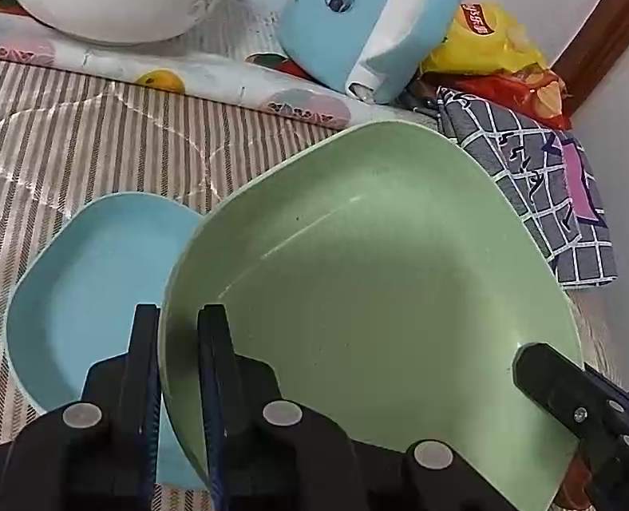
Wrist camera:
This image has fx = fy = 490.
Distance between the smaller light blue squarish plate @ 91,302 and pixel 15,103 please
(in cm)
16.2 centimetres.
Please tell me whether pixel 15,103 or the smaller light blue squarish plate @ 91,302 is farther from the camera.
Pixel 15,103.
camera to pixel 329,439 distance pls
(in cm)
8.0 centimetres.
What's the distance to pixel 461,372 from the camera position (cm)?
18.0 centimetres.
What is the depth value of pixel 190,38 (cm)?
40.2 centimetres.
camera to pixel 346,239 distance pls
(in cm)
16.9 centimetres.
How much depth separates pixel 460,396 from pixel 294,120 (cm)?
22.9 centimetres.
